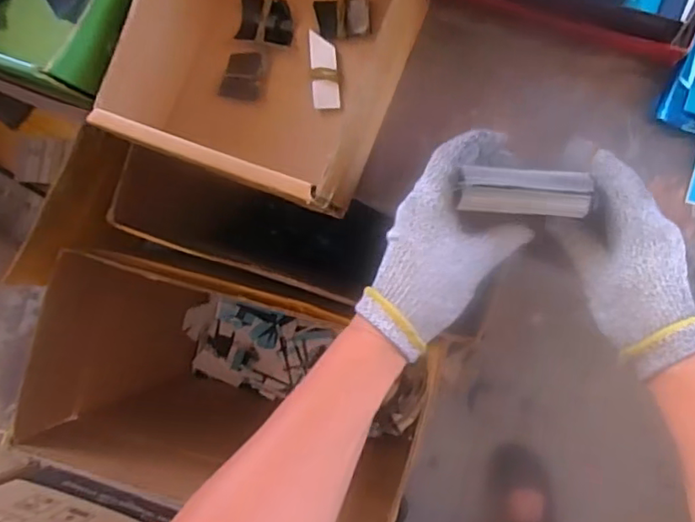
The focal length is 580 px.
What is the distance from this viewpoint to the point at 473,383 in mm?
1203

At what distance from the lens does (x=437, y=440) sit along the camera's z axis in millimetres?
1244

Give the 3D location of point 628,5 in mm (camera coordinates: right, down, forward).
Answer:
(217, -198, 408)

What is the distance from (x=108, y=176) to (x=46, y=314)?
200 mm

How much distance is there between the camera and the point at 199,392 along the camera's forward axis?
1.247 metres

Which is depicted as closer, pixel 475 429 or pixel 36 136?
pixel 36 136

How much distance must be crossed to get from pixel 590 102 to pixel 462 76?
108 millimetres

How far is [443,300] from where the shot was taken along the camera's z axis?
368 mm

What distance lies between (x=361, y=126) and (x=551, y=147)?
15.5cm

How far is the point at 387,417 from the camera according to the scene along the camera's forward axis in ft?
3.715

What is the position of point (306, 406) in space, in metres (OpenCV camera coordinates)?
(-0.022, 0.087, 0.367)

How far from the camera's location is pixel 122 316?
3.311 feet

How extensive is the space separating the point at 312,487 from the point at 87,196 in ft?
2.035

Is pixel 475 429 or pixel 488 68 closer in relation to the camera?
pixel 488 68

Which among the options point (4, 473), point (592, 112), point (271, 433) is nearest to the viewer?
point (271, 433)

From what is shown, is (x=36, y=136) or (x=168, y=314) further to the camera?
(x=168, y=314)

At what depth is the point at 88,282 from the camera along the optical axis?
35.51 inches

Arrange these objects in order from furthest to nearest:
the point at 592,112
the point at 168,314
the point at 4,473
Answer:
the point at 4,473
the point at 168,314
the point at 592,112

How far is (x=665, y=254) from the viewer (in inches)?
13.03

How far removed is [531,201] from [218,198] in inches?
30.69

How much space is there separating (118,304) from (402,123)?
26.89 inches

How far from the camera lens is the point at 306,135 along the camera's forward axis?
487 mm

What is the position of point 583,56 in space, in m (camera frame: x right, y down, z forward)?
(0.192, -0.166, 0.436)
